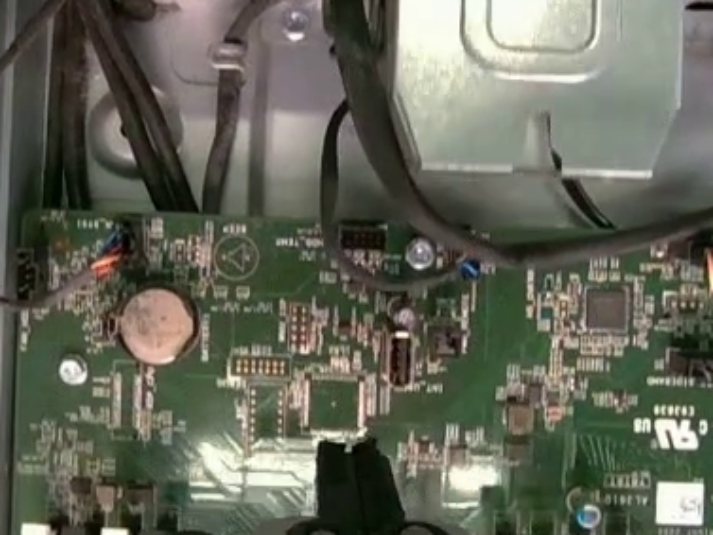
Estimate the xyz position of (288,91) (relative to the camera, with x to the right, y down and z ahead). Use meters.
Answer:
(-0.020, -0.052, 0.219)

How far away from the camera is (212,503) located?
21.2cm

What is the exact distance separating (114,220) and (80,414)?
0.055 m

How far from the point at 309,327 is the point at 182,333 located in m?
0.035

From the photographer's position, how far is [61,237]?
0.204 metres

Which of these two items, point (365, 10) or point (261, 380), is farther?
point (261, 380)

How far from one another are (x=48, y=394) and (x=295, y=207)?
3.46 inches

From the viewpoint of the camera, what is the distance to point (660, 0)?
126 mm

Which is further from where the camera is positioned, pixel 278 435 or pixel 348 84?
pixel 278 435

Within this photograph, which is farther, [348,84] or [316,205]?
[316,205]

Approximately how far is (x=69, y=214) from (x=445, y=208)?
10.7 cm

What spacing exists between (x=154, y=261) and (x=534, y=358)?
4.30 inches

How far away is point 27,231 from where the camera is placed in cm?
20.3

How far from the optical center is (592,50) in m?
0.126

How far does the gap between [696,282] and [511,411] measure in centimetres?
6.3

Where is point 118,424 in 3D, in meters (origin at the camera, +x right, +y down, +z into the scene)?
(-0.067, 0.044, 0.209)

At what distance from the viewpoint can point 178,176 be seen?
215 mm

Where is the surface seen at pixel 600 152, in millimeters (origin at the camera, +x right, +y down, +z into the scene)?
(41, -19, 127)

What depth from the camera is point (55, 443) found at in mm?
208

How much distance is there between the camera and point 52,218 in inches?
8.03

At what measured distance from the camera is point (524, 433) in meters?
0.215
